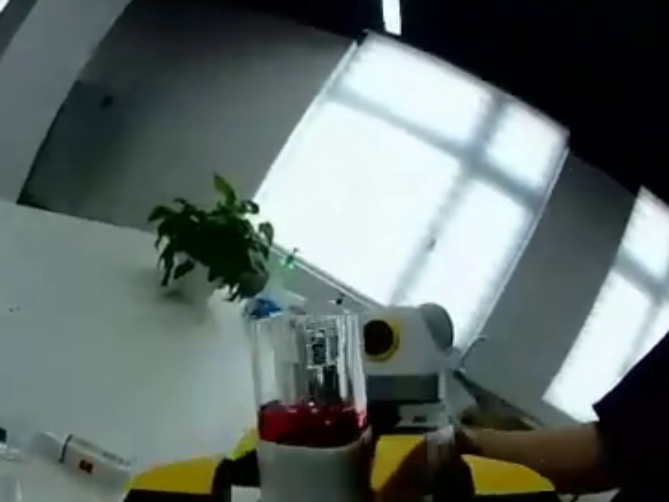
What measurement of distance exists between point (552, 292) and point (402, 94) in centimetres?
176.4

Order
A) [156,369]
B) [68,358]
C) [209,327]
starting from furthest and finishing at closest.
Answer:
1. [209,327]
2. [156,369]
3. [68,358]

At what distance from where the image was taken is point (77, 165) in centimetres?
289.9

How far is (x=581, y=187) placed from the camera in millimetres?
2362

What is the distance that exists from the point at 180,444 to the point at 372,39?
10.015 feet

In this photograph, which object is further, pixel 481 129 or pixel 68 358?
pixel 481 129

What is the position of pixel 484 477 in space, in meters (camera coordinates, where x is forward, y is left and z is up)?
(0.081, -0.039, -0.057)

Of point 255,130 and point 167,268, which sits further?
point 255,130

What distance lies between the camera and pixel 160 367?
63.4 centimetres

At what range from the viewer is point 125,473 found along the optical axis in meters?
0.319

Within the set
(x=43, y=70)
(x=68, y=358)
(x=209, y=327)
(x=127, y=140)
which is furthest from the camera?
(x=127, y=140)

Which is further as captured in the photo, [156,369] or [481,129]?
[481,129]

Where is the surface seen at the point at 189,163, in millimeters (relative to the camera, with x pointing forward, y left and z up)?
(2765, 1100, 677)

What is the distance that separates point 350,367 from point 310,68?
9.831 ft

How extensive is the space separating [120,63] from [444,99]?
294.5cm

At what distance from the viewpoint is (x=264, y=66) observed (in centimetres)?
279.3

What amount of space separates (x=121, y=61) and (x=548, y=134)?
3.759 m

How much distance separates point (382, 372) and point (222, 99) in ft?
9.848

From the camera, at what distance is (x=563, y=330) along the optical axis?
2.289m

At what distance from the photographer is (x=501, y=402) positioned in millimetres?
2295

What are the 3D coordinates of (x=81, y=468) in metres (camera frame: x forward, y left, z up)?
(0.298, 0.273, -0.223)

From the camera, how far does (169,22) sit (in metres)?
2.981

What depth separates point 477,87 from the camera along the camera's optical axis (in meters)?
2.589
